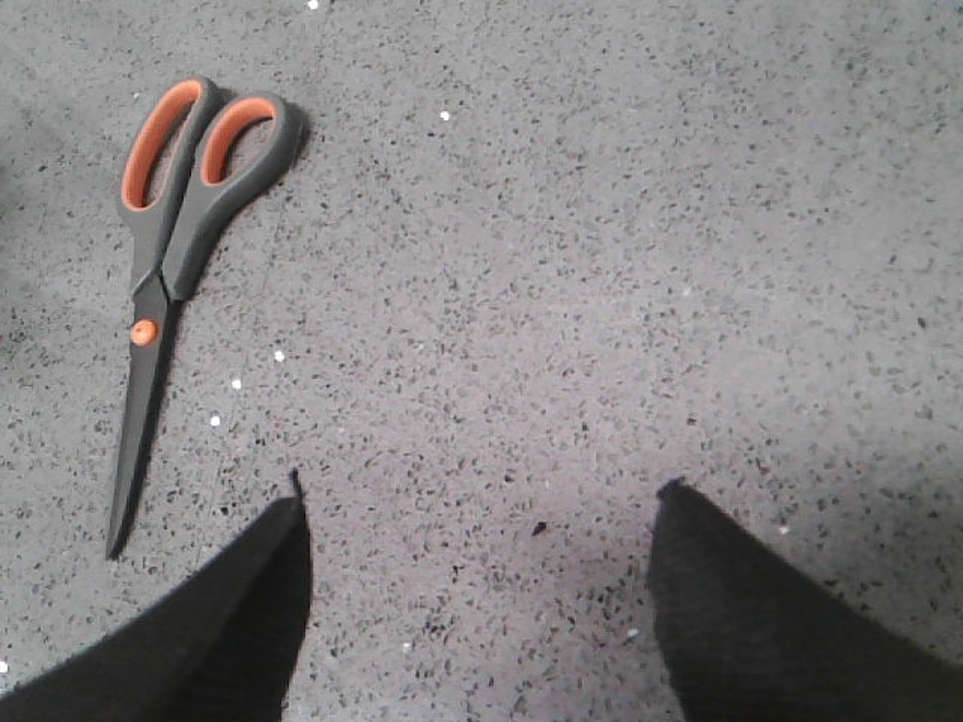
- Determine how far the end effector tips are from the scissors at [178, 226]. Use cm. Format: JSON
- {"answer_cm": 23.0}
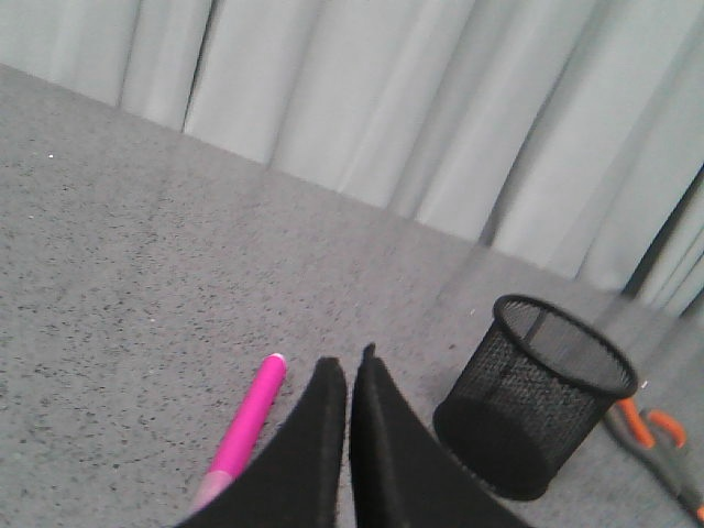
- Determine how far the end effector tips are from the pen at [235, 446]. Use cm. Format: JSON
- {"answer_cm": 17.2}
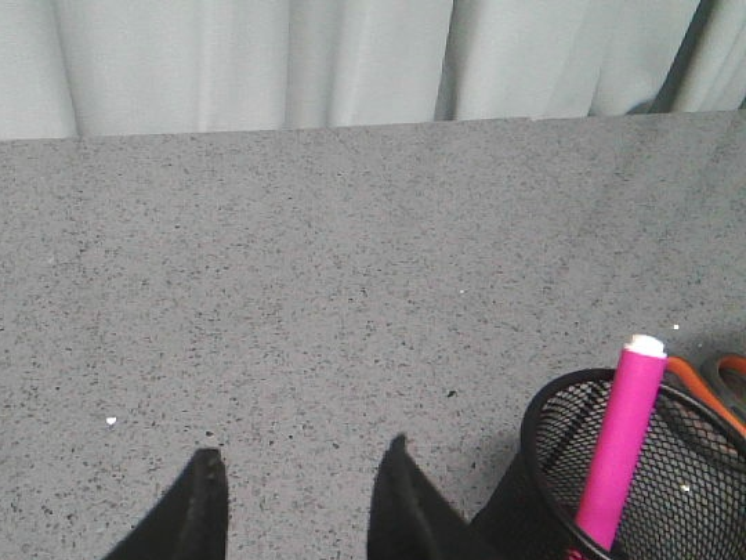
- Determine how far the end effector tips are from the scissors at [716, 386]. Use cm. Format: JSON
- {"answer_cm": 35.6}
